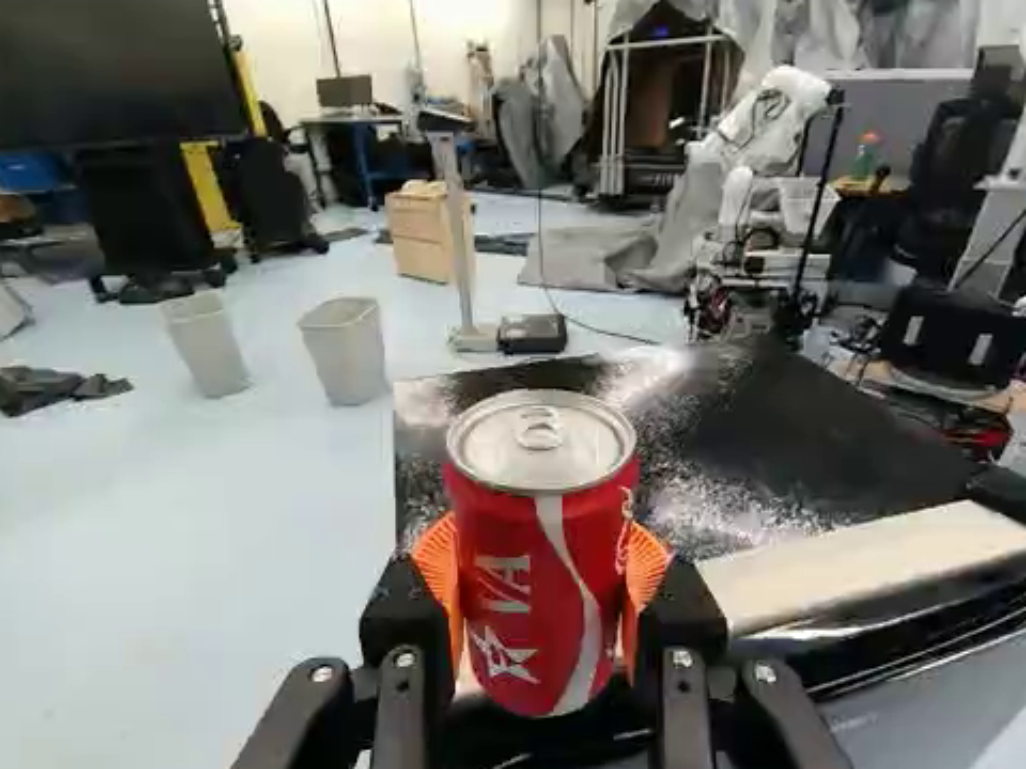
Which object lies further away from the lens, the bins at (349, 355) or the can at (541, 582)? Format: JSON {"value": "bins"}
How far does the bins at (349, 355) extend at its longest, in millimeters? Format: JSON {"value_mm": 465}
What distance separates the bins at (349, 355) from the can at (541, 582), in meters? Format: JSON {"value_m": 2.137}
